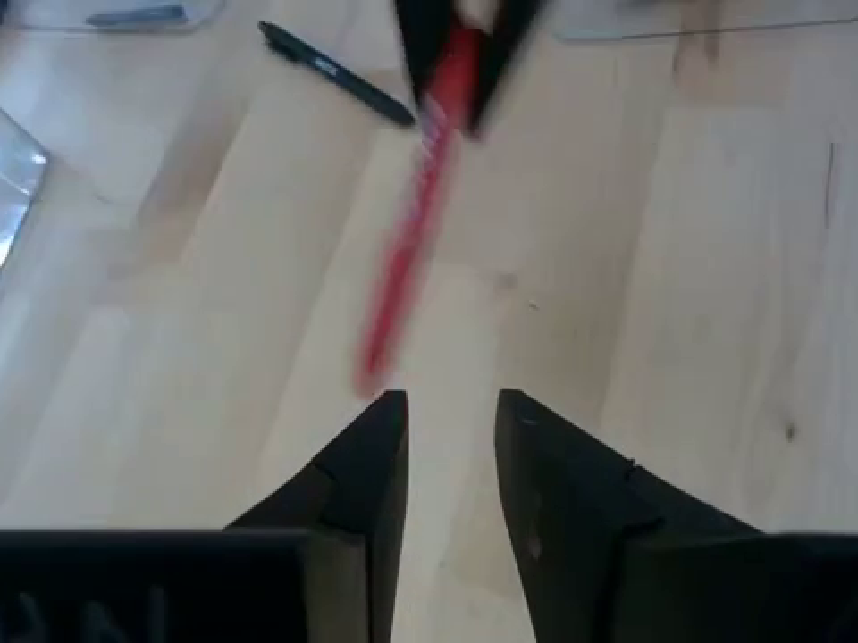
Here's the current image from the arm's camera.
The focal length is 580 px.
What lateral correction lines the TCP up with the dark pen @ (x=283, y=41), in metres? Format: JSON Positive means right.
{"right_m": -0.082}
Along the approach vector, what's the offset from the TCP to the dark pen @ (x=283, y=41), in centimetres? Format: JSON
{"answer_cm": 29.5}
